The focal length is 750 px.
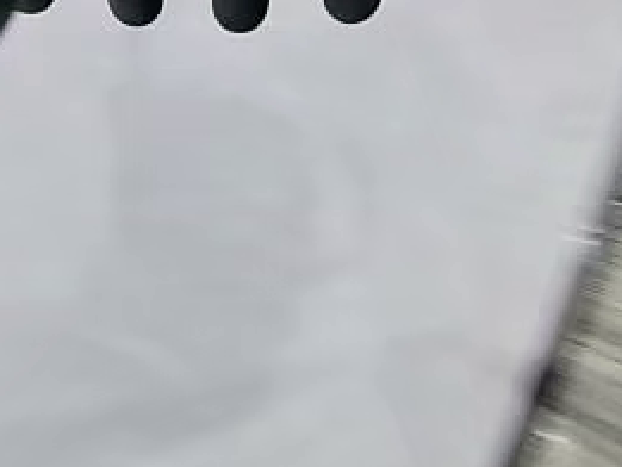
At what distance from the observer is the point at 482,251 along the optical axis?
55.5 centimetres

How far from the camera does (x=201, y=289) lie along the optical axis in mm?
363

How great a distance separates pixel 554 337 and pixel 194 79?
1.612 ft

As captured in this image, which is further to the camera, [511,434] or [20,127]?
[511,434]

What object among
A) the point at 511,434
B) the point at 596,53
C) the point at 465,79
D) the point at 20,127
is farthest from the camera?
the point at 511,434

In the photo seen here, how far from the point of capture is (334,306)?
449mm

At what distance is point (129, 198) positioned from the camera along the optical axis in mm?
310

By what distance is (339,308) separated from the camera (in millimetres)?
454

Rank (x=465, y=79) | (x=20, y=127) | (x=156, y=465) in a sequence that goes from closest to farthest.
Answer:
(x=20, y=127), (x=156, y=465), (x=465, y=79)

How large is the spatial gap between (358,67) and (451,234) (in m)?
0.17

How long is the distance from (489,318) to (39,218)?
1.325 feet

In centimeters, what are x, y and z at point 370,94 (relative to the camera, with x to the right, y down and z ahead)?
(3.1, -7.5, 40.6)

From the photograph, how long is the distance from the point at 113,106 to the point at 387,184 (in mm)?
201

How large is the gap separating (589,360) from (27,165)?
0.59m

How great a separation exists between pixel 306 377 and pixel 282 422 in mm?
30

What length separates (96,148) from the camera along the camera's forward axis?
0.29 metres

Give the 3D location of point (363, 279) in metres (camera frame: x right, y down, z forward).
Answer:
(0.030, 0.027, 0.461)

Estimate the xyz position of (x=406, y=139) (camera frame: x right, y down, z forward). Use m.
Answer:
(0.054, -0.055, 0.443)

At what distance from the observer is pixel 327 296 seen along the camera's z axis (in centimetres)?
44.1

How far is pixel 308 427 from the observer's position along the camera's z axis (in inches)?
18.67

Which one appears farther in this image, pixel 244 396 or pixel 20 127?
pixel 244 396

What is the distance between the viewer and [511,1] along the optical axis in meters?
0.47
